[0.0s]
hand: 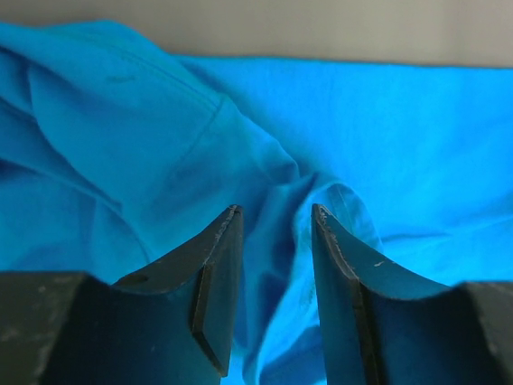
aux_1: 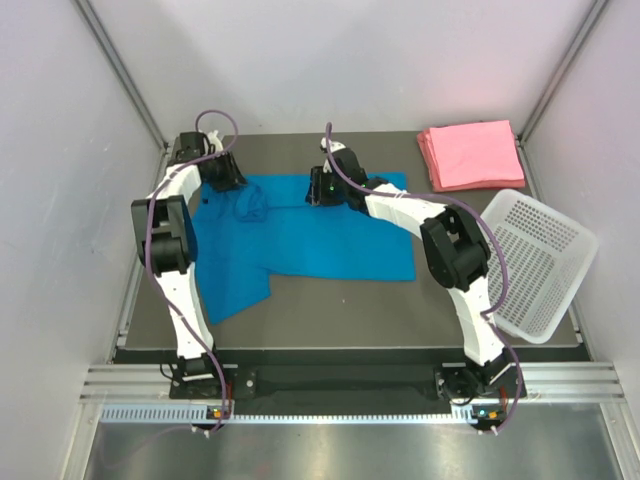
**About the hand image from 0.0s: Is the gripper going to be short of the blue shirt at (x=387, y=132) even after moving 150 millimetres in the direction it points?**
No

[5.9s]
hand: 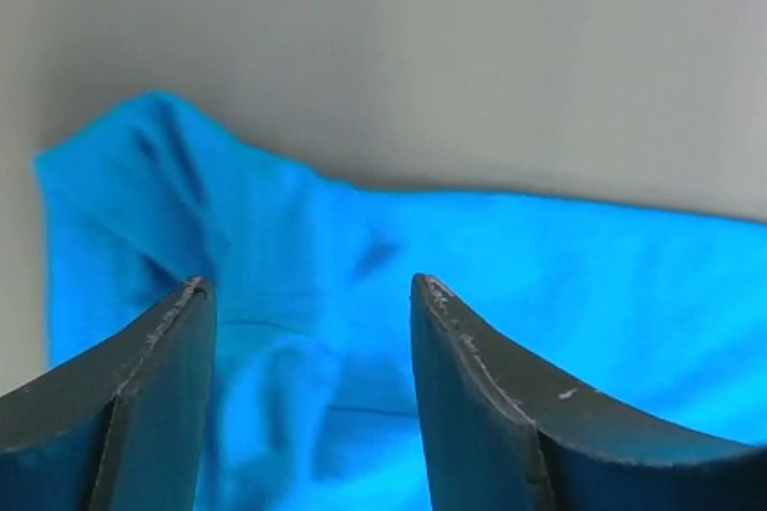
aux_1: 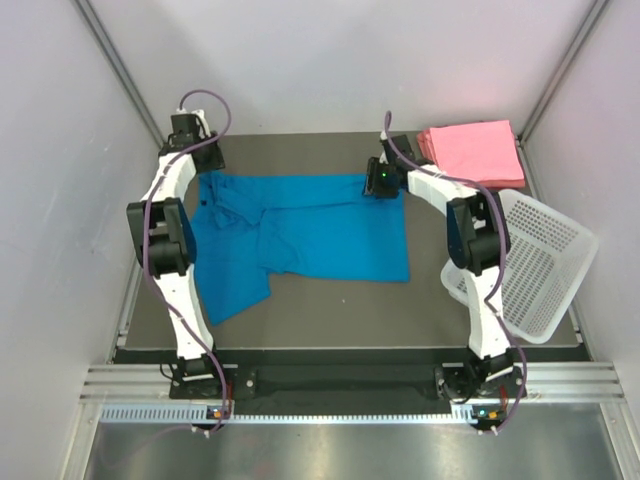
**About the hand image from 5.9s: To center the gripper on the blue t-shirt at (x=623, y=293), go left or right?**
Right

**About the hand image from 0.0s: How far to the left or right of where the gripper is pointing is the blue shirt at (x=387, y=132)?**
Right 66 millimetres

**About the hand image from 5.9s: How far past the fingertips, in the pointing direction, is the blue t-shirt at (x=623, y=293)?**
Around 51 millimetres

